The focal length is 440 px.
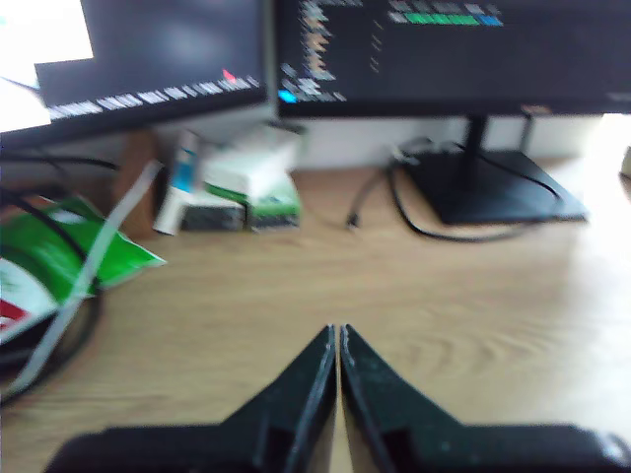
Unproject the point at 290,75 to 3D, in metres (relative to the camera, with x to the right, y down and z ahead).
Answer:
(-0.030, -0.158, 0.423)

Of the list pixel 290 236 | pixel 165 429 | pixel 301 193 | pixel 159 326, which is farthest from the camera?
pixel 301 193

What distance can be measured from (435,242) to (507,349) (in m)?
0.144

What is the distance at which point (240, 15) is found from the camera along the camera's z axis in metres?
0.433

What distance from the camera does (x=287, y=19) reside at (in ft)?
1.305

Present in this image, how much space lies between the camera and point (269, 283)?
395 mm

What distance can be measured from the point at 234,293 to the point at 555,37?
38.9 centimetres

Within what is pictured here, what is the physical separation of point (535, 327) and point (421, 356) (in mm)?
105

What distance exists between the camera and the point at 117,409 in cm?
28.6

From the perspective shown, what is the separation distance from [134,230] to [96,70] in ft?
0.490

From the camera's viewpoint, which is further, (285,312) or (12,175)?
(12,175)

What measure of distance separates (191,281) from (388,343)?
179mm

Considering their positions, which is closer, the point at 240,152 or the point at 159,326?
the point at 159,326

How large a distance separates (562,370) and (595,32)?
32.9 cm

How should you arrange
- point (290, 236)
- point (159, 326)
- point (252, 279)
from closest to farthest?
point (159, 326), point (252, 279), point (290, 236)

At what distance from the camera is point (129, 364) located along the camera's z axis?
316 millimetres

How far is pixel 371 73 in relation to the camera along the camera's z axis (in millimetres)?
429

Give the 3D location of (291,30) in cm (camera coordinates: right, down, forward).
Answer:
(-2.8, -19.0, 40.2)

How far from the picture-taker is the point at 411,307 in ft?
1.237

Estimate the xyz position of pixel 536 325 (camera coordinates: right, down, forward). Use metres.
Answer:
(0.176, 0.069, 0.367)

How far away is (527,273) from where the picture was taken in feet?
1.390

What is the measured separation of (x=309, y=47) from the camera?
41.1 centimetres

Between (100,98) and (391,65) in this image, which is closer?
(100,98)
